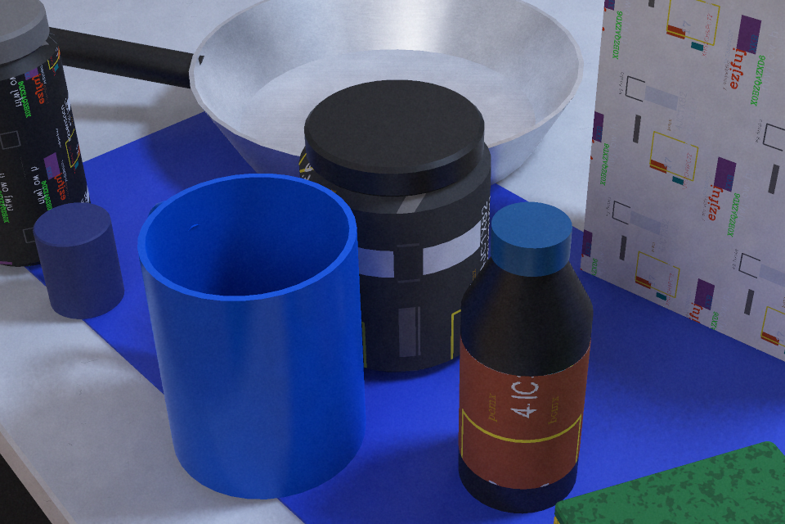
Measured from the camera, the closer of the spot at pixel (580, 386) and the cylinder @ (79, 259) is the spot at pixel (580, 386).
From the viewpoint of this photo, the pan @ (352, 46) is 837mm away.
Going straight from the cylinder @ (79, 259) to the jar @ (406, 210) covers 178mm.
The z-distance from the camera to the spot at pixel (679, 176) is 568mm.
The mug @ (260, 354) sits 469mm from the camera.
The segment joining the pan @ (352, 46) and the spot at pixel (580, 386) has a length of 420mm.
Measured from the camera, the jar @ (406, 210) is 518mm away.
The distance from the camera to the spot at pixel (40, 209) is 631mm.
